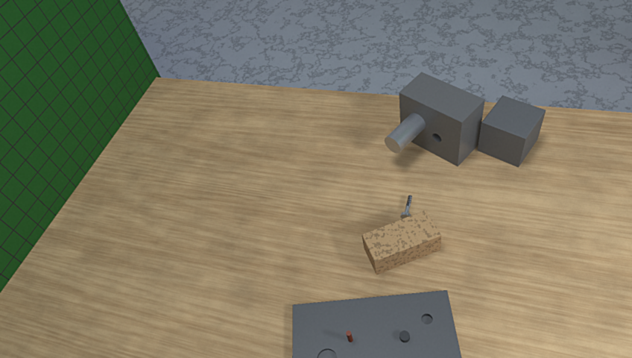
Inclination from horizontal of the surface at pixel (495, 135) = 90°
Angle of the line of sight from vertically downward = 40°
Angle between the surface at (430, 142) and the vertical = 0°
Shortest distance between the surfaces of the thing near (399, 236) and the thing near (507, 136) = 15 cm
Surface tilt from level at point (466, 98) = 0°
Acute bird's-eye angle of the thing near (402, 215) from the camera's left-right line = 73°
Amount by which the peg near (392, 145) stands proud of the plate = 6 cm
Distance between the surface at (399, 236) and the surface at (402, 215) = 6 cm
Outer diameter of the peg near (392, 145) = 3 cm
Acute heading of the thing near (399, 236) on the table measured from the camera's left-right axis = 18°
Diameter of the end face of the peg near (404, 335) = 1 cm
